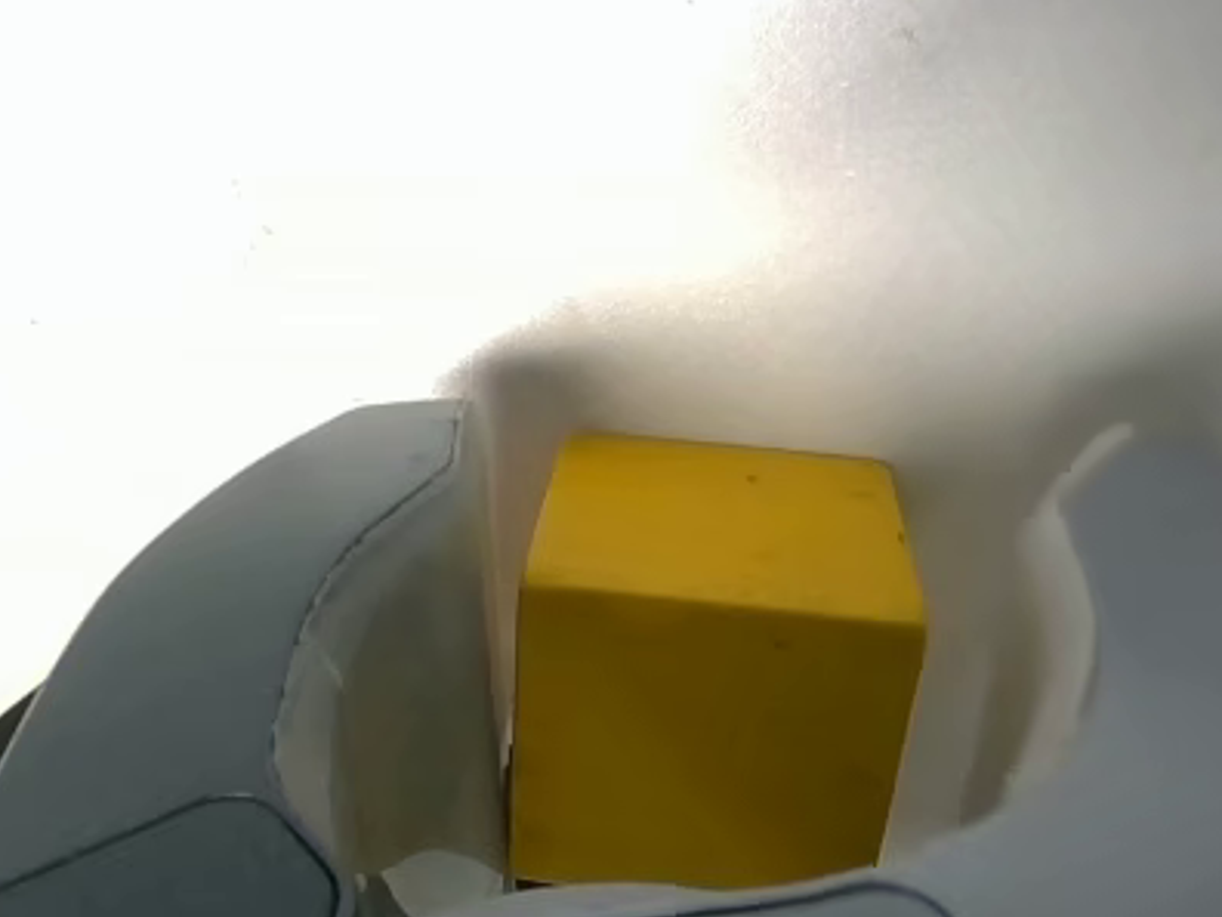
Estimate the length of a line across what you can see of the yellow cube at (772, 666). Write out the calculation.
Real size ≈ 3.8 cm
Edges: (520, 656), (918, 673)
Size in pixels = √((918 - 520)² + (673 - 656)²) = 398 px
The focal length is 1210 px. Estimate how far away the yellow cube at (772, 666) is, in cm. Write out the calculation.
Depth = focal length · real size / size in pixels = 1210 · 3.8 / 398 = 11.6 cm
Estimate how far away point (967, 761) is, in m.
0.168
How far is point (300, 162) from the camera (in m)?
0.148
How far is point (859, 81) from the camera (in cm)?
13.2
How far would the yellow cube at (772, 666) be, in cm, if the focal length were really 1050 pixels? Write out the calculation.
Depth = focal length · real size / size in pixels = 1050 · 3.8 / 398 = 10.0 cm
